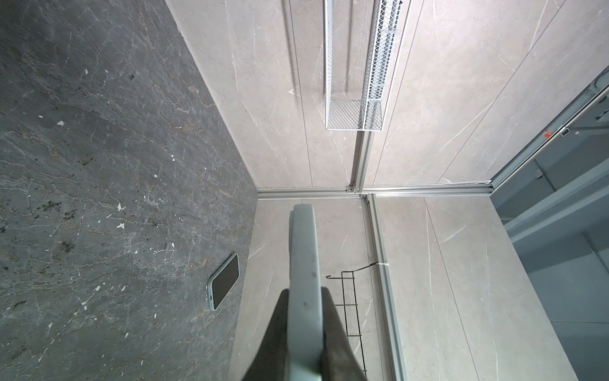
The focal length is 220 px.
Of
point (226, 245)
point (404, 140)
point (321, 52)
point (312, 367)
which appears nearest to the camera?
point (312, 367)

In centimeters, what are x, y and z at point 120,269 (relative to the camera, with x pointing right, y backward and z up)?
(-25.0, -29.9, -10.0)

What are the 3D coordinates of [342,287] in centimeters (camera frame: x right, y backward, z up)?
(13.1, -74.7, -30.6)

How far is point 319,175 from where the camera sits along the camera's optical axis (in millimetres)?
854

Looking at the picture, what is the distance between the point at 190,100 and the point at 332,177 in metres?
0.557

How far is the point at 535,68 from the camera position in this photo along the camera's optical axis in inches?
18.97

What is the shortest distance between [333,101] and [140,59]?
0.395 m

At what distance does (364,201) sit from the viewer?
90.6cm

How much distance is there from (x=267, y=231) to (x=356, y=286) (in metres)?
0.385

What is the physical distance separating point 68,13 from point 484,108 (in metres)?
0.828

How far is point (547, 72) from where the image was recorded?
0.491 meters

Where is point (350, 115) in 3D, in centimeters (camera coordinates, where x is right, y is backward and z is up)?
(11.1, -51.4, 17.1)

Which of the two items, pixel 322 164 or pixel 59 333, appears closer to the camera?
pixel 59 333

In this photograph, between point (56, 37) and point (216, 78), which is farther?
point (216, 78)

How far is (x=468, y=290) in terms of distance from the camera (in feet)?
2.334

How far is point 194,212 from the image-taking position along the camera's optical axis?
465mm

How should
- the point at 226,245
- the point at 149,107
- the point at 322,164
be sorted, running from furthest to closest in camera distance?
1. the point at 322,164
2. the point at 226,245
3. the point at 149,107

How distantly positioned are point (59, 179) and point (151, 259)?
167 millimetres

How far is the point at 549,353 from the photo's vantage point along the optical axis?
0.616 m

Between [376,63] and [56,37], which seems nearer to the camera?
[56,37]

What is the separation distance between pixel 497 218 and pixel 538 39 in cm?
59.8

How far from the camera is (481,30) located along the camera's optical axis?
0.422 metres

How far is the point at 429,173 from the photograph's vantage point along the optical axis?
820 millimetres
